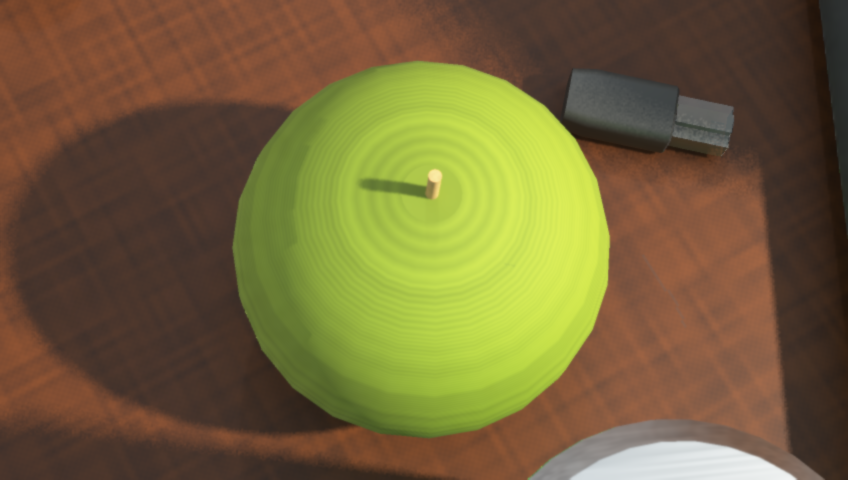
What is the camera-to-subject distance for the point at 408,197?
0.834 feet

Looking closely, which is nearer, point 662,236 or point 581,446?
point 581,446

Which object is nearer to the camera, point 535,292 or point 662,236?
point 535,292

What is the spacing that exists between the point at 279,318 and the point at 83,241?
0.085 meters

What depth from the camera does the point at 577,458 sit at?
0.649 feet

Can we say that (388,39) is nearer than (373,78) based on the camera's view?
No

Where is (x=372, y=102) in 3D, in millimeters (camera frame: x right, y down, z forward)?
(-11, -28, 266)

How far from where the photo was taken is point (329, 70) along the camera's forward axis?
34.4 cm

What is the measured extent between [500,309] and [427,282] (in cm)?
1.6

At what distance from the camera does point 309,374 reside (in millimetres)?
269

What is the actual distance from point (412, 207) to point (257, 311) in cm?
4.3

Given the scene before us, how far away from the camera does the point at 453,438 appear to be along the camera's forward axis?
31.8 centimetres

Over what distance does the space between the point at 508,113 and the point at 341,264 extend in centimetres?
4.7

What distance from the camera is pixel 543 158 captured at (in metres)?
0.265

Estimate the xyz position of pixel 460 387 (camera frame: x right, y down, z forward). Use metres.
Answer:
(0.007, 0.030, 0.262)

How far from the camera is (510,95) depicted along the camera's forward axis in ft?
0.902

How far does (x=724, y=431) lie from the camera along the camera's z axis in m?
0.201

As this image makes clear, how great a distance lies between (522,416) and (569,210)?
74 mm

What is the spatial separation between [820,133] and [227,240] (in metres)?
0.159

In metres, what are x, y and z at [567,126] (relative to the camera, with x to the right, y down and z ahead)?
(0.037, -0.029, 0.337)

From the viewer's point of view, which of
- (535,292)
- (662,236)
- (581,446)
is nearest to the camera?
(581,446)

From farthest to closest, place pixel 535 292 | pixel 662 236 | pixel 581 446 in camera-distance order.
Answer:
pixel 662 236 → pixel 535 292 → pixel 581 446

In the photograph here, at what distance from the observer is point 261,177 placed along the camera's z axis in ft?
0.894
